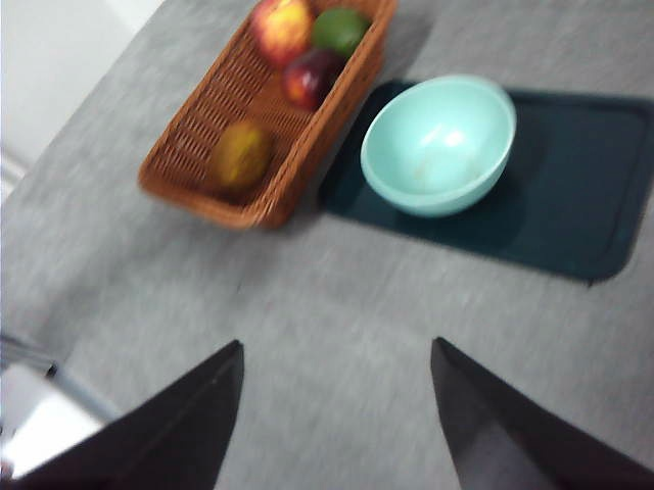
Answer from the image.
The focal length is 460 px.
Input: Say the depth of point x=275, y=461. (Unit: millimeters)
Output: 355 millimeters.
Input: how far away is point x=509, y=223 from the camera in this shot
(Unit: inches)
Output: 14.5 inches.
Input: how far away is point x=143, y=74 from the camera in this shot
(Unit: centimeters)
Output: 71.3 centimeters.
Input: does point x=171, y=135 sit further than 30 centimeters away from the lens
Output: Yes.
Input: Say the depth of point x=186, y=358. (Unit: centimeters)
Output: 43.3 centimeters.
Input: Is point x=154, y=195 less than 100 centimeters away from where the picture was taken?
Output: Yes.
